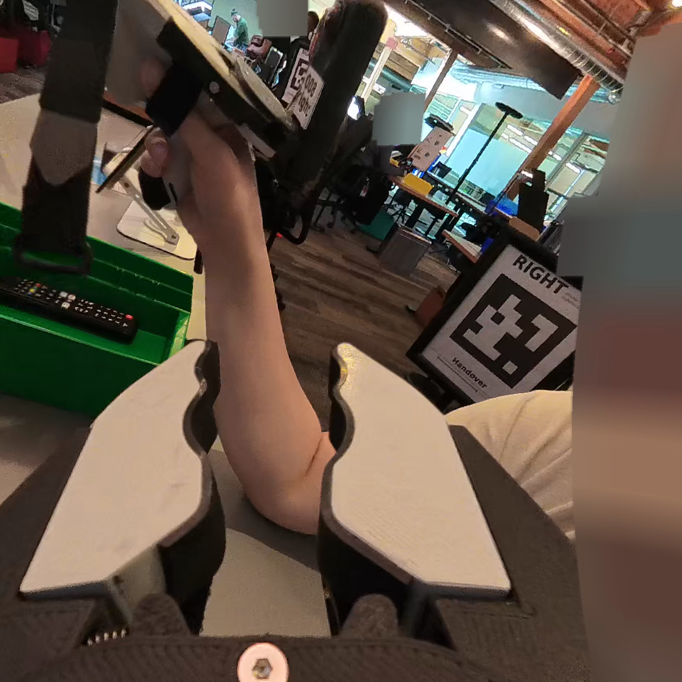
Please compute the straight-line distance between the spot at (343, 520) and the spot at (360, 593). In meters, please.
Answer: 0.012m
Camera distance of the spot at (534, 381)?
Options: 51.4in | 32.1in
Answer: 32.1in
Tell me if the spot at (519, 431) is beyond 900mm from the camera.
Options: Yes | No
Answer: No
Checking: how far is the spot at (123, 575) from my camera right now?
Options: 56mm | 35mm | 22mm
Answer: 56mm
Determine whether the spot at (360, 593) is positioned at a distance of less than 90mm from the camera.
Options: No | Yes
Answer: Yes
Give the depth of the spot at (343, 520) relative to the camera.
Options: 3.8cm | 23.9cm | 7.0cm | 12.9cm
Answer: 7.0cm
